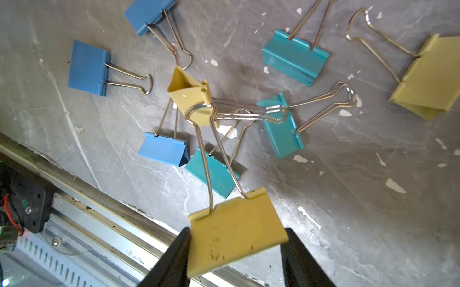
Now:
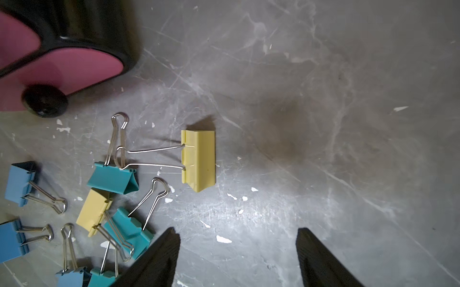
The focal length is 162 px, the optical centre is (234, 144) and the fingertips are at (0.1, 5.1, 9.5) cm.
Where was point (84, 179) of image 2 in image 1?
[235, 42]
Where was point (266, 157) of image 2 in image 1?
out of view
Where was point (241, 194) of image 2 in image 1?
[456, 146]
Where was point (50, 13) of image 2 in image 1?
out of view
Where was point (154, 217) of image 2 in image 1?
[312, 125]
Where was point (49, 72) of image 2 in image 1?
out of view
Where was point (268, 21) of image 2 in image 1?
out of view
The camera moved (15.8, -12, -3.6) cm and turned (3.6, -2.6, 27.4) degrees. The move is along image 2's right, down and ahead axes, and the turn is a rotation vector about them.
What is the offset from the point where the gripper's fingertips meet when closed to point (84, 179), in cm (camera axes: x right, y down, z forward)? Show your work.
In image 1: (235, 42)
Lens distortion: small
Corrected for the turn = (235, 42) rotated by (-3.6, 2.6, -27.4) degrees = (199, 65)
Parallax in x = 199 − 84 = 115 px
Pixels from centre = 199 − 234 = -35 px
Depth = (focal length × move right − pixels from centre × move ahead) / parallax = (162 × 15.8 − (-35) × (-3.6)) / 115 = (2559.6 − 126) / 115 = 2433.6 / 115 = 21.2 cm
Right of the camera ≈ -19.7 cm
Down from the camera ≈ 4.3 cm
From the fingertips = (right, down, depth) − fingertips = (-19.7, 4.3, 21.2) − (0.1, 5.1, 9.5) = (-19.8, -0.8, 11.7) cm
Between the fingers? no
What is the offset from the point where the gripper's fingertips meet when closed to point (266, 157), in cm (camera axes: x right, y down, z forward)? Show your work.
In image 1: out of view, so can't triangulate
Estimated depth ≈ 15.0 cm
Right of the camera = (x − centre x) × depth / focal length = (266 − 234) × 15.0 / 162 = 3.0 cm
Down from the camera = (y − centre y) × depth / focal length = (157 − 144) × 15.0 / 162 = 1.2 cm
From the fingertips = (right, down, depth) − fingertips = (3.0, 1.2, 15.0) − (0.1, 5.1, 9.5) = (2.9, -3.9, 5.5) cm
Between the fingers? no
